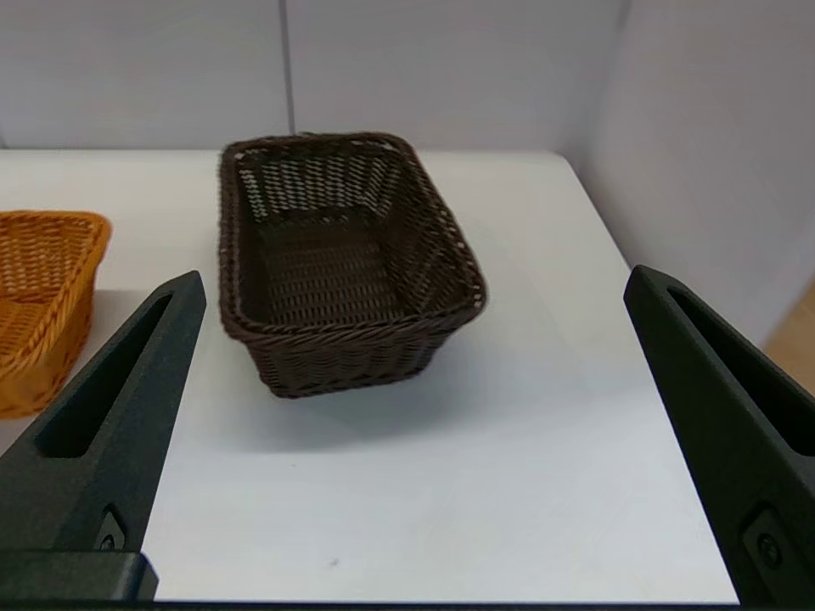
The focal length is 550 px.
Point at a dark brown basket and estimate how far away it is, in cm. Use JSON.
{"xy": [352, 281], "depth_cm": 55.1}
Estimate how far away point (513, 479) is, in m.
0.392
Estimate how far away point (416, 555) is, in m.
0.352
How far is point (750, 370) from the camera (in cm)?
9.2
